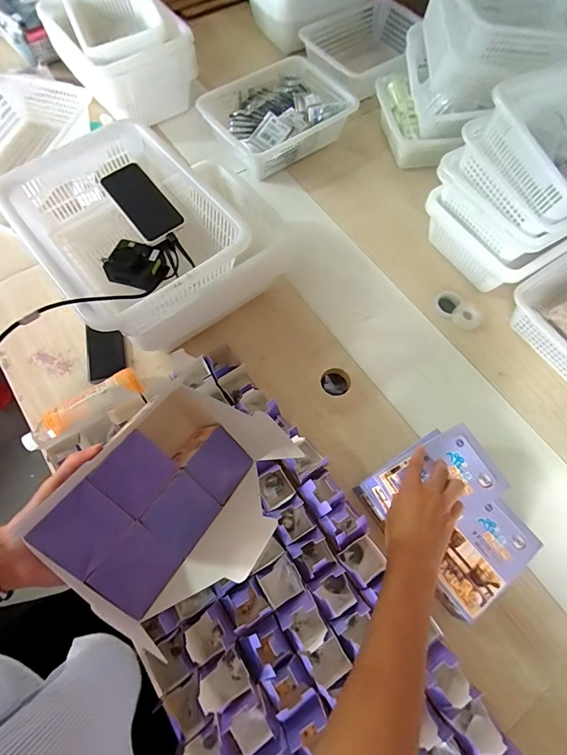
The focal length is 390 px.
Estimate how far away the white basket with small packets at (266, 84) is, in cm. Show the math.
Opposite edges: (224, 144), (337, 84)
Real size ≈ 33.9 cm
Size in the image = √((337 - 224)² + (144 - 84)²) = 128 px
Depth = focal length × real size / size in the image = 390 × 33.9 / 128 = 103.3 cm
